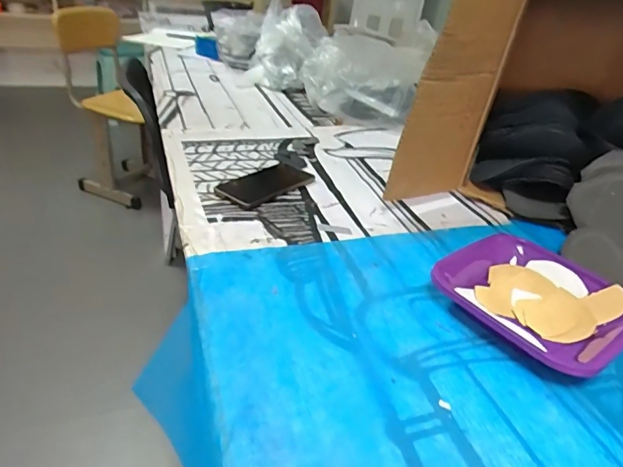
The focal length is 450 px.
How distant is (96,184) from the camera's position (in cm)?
215.5

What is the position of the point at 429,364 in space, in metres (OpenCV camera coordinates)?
(0.115, 0.128, 0.448)

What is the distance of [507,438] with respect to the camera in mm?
389

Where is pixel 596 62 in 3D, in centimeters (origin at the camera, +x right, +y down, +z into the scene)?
(54.6, -32.9, 89.5)

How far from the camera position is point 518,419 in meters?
0.41

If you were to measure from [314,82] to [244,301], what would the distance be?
2.574ft

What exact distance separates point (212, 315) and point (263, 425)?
13.8 cm

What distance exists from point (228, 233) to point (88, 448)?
0.99 metres

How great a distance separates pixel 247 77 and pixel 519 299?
99.8 centimetres

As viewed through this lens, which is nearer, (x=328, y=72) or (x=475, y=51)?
(x=475, y=51)

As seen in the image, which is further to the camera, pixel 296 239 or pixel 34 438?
pixel 34 438

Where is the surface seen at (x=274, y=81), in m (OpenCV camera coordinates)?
(-0.105, -0.422, 1.245)

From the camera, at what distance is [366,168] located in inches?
33.24

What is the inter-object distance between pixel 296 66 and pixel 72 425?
1.20 metres

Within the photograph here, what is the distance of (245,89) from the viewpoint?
1.21m

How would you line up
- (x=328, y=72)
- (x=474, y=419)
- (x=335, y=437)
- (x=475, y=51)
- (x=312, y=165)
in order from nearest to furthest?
(x=335, y=437) → (x=474, y=419) → (x=475, y=51) → (x=312, y=165) → (x=328, y=72)

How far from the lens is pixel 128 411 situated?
50.31 inches

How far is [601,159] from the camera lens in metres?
0.73

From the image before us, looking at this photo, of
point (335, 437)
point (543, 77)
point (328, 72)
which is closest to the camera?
point (335, 437)

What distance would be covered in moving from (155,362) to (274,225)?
0.24 metres

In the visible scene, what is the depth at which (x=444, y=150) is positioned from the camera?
0.66 metres

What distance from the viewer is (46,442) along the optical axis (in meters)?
1.22

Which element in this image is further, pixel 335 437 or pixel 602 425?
pixel 602 425
